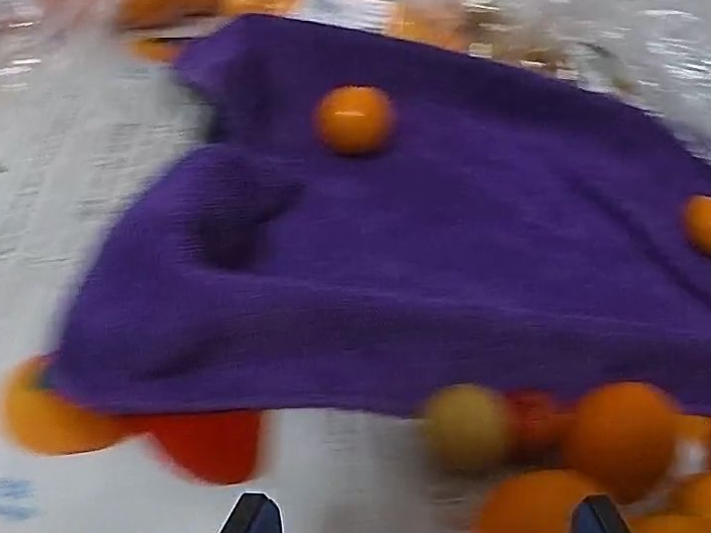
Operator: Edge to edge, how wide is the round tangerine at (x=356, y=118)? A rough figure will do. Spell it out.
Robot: Four centimetres.
